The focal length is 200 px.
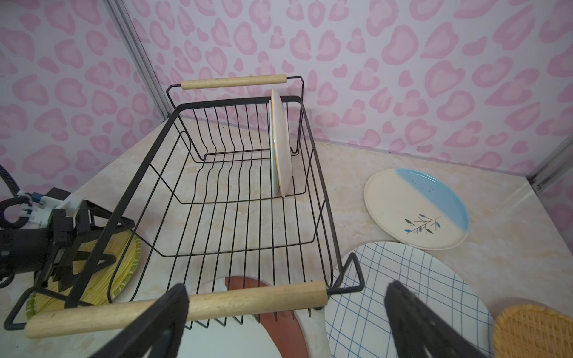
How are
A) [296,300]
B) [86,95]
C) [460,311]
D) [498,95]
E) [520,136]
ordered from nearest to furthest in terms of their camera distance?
[296,300]
[460,311]
[498,95]
[520,136]
[86,95]

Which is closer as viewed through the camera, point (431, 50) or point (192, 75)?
point (431, 50)

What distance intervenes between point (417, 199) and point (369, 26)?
38.0 cm

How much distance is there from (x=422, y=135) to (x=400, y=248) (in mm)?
329

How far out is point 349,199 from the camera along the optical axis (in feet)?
1.570

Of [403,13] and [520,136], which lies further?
[520,136]

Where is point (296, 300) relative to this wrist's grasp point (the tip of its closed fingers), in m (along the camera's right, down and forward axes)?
(0.011, 0.043, 0.072)

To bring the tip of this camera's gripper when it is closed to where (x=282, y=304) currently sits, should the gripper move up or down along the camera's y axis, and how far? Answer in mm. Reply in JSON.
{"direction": "down", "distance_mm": 46}

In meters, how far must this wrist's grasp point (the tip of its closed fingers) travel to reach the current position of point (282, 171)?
0.285

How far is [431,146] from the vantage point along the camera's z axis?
56.1cm

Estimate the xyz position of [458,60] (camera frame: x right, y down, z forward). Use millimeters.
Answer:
(371, -241, 428)

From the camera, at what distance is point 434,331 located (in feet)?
0.201

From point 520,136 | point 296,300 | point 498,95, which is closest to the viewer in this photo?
point 296,300

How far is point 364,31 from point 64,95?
0.793 metres

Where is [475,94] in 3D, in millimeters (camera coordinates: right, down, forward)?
(432, -183, 453)

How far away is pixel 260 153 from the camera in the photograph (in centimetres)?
60.7

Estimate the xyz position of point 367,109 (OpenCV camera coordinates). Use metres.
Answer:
(0.230, -0.185, 0.559)

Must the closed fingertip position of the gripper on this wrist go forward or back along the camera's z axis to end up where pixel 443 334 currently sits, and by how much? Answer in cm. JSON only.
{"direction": "back", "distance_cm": 3.4}

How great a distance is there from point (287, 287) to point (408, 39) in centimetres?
52.8

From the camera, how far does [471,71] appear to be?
0.432 metres

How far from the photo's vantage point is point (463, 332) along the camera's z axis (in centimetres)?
30.1

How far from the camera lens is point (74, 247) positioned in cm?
29.1

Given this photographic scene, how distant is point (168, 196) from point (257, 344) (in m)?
0.384

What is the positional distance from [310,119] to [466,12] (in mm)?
387

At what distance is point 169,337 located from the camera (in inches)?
3.27

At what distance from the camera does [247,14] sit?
0.511 m

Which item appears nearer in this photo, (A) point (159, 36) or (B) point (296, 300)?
(B) point (296, 300)
